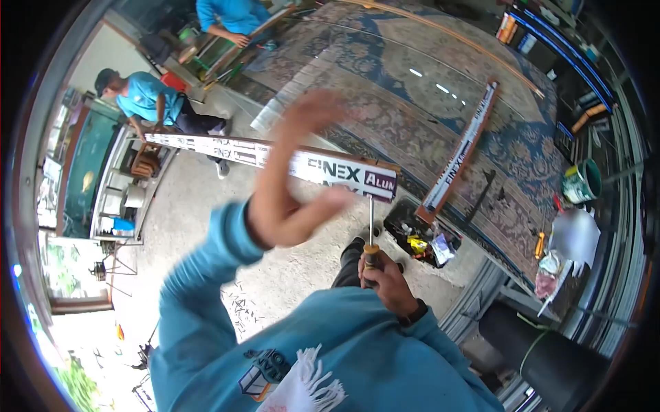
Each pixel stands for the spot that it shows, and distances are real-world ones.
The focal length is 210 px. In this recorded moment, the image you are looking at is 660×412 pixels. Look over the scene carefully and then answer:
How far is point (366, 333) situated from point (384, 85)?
0.882 metres

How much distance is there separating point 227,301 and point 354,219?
1.408 m

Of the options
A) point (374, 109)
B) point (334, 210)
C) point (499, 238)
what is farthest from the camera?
point (374, 109)

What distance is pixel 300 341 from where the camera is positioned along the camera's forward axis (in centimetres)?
24.2

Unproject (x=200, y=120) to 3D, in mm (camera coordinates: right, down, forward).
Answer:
(-1182, -772, 1483)

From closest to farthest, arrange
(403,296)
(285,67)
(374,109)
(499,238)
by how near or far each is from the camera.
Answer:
(403,296)
(499,238)
(374,109)
(285,67)

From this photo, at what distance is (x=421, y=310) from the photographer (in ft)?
1.215

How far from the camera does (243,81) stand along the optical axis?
3.187 feet

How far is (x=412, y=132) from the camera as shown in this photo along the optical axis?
73.0 cm

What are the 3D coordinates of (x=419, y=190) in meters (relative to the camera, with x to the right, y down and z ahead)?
(0.299, -0.060, 0.698)

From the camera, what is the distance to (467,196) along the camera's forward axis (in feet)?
2.126

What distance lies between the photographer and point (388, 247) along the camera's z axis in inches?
54.61

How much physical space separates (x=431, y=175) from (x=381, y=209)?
753mm

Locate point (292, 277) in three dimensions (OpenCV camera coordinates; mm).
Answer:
(-326, 546, 1564)

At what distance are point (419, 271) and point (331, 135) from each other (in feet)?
3.676

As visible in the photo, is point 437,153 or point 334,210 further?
point 437,153

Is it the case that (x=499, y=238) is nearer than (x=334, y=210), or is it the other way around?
(x=334, y=210)

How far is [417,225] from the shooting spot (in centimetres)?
129.2

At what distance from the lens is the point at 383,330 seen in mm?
352

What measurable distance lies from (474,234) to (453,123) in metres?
0.435

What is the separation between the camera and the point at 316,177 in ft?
1.193

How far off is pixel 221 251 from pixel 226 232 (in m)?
0.023
